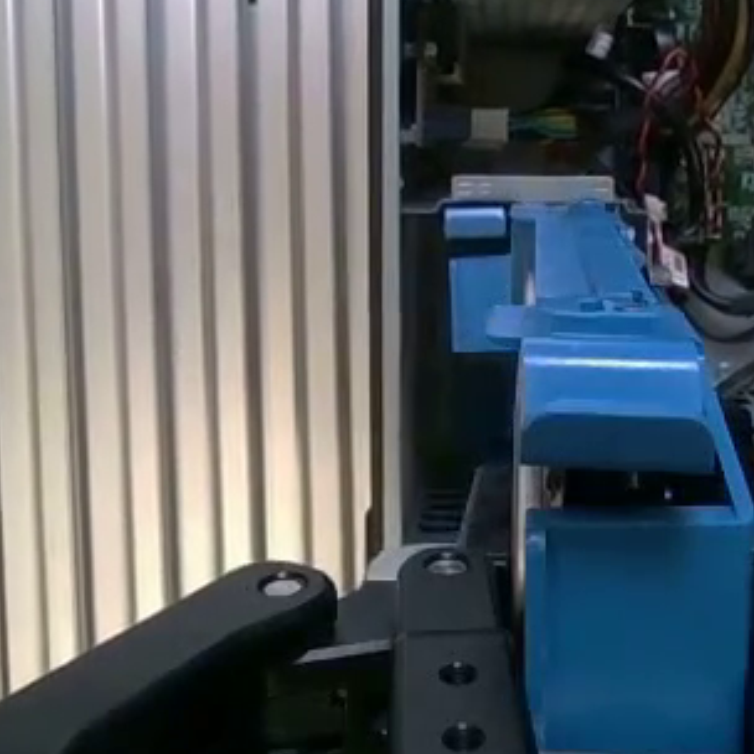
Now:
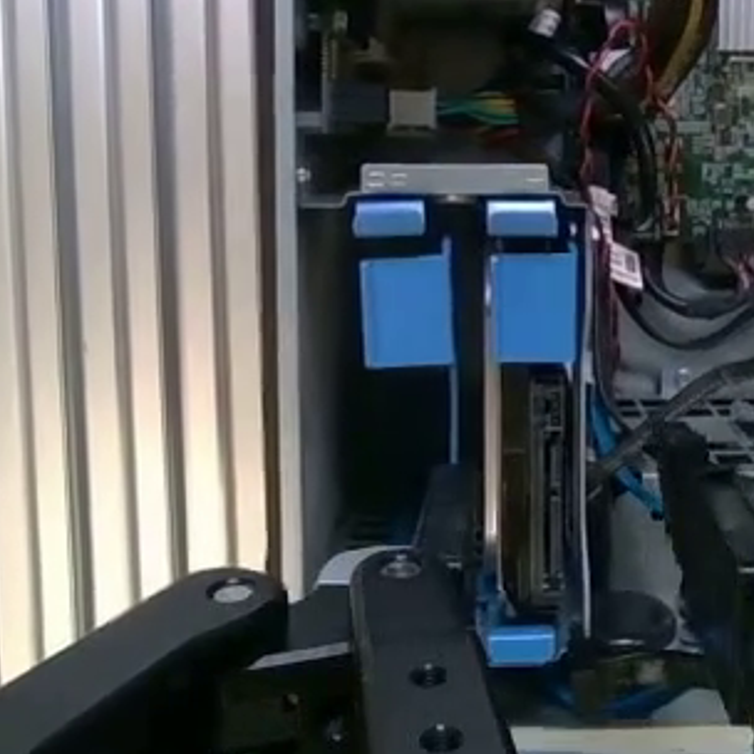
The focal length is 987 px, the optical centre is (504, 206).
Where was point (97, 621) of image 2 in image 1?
[186, 587]
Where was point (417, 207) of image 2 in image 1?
[499, 212]
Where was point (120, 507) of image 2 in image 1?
[207, 483]
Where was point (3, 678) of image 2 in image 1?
[101, 637]
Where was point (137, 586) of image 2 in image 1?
[222, 555]
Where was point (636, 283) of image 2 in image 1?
[683, 283]
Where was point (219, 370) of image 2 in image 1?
[298, 359]
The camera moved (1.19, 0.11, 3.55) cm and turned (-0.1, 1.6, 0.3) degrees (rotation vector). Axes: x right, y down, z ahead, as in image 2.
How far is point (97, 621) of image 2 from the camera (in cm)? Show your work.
Match in image 1: (186, 587)
Lens distortion: small
Corrected for the turn = (186, 587) rotated by (0.1, -1.6, -0.3) degrees = (158, 590)
Shift in x = 158 - 97 = 61 px
Pixels from centre = 158 - 504 = -346 px
Depth = (focal length · move right - pixels from centre · move ahead) / shift = (987 · 1.19 - (-346) · 3.55) / 61 = (1174.53 - (-1228.3)) / 61 = 2402.83 / 61 = 39.4 cm
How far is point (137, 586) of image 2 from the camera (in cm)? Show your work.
Match in image 1: (222, 555)
Lens distortion: small
Corrected for the turn = (222, 555) rotated by (0.1, -1.6, -0.3) degrees = (194, 558)
Shift in x = 194 - 137 = 57 px
Pixels from centre = 194 - 504 = -310 px
Depth = (focal length · move right - pixels from centre · move ahead) / shift = (987 · 1.19 - (-310) · 3.55) / 57 = (1174.53 - (-1100.5)) / 57 = 2275.03 / 57 = 39.9 cm
